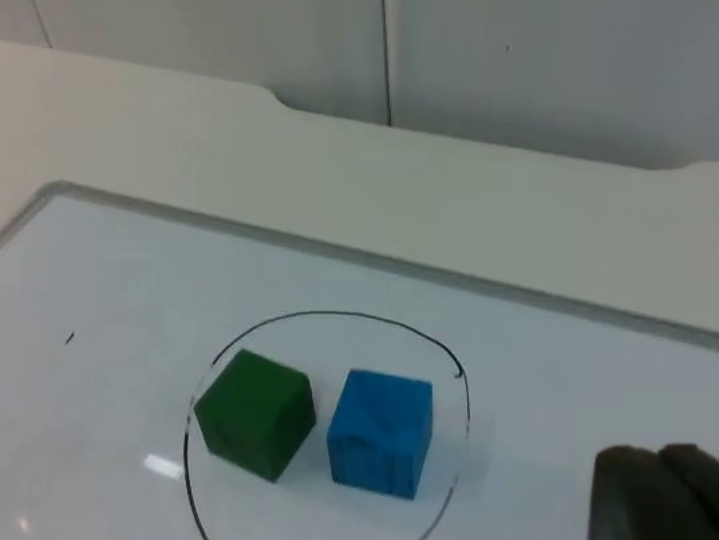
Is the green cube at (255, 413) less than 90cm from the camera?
yes
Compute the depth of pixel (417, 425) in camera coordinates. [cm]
44.7cm
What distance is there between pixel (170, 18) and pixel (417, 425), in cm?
53.1cm
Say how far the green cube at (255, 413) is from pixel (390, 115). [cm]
41.0cm
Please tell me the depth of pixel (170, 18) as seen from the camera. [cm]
80.1cm
